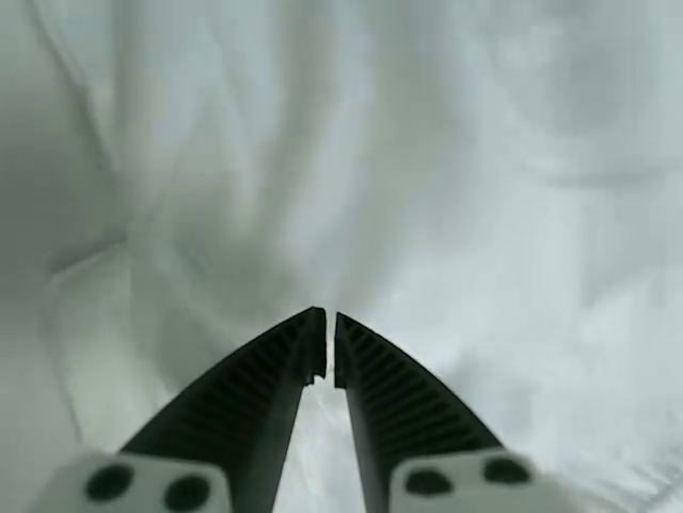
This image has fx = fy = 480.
Operator: Point <35, 157> — depth? In cm, please.
Robot: 12.5 centimetres
Operator: Quick one: depth of point <173, 130>? In cm, please.
Robot: 12.9 centimetres
Operator: Camera-to-point <266, 323> range? In cm, please.
Robot: 14.4 centimetres
